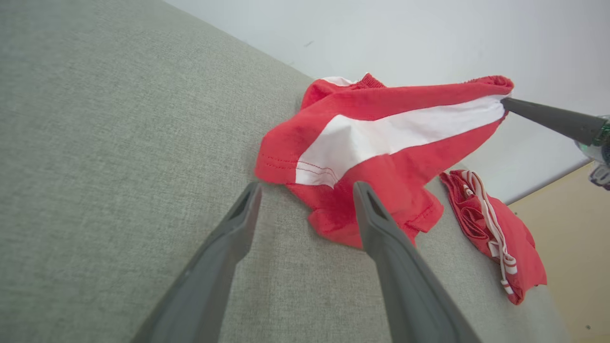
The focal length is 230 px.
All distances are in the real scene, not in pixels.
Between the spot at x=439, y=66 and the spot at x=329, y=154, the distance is 56.5 cm.
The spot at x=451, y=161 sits 21.7 cm from the camera.
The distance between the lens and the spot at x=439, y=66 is 55.8 cm.
